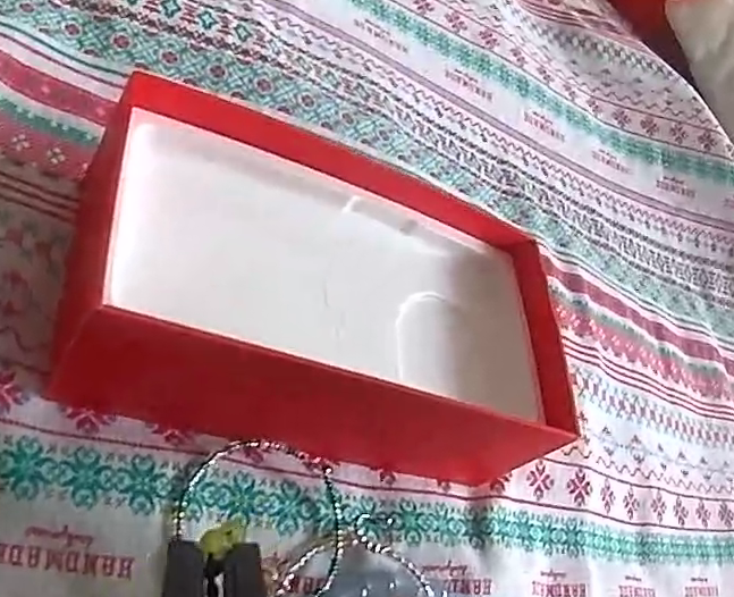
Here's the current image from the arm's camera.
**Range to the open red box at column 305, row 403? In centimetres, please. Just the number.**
20.4

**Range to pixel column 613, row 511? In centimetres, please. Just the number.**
33.0

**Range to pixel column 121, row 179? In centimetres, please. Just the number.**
17.9

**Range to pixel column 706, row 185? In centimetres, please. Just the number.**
53.1

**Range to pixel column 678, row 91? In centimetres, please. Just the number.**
53.7

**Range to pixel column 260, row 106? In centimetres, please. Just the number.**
29.5

